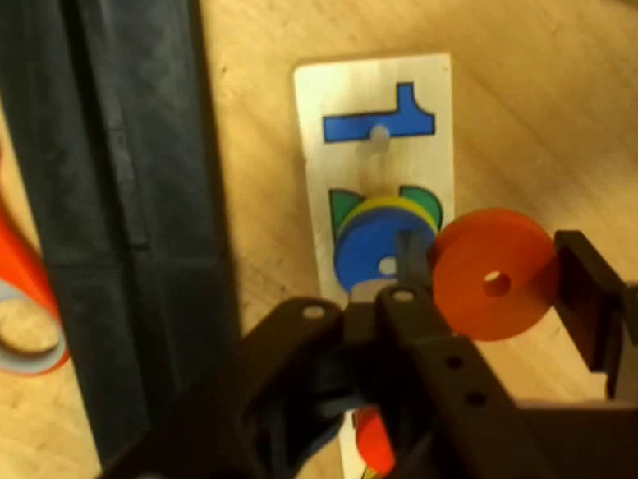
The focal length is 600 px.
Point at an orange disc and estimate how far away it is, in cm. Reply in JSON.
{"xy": [495, 271], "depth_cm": 16.6}
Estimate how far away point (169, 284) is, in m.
0.225
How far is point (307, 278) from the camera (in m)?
0.242
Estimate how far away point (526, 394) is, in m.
0.272
